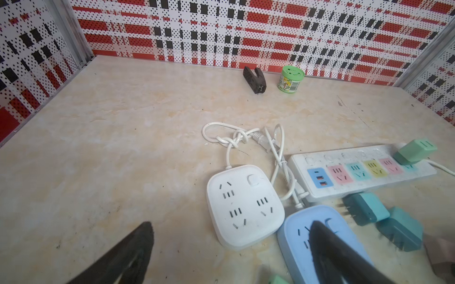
- For someone facing the camera, would it be right to tell them the white socket block at 245,206 is on their left compared to the mint-green plug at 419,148?
= no
- If the wrist rolled 180 degrees so the camera is upside down, would the white socket block at 245,206 show up to the right or left of the white power strip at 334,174?
= right
- If paper is unrolled rightward across the image from beyond both, which of the mint-green plug or the white power strip vanishes under it second?
= the mint-green plug
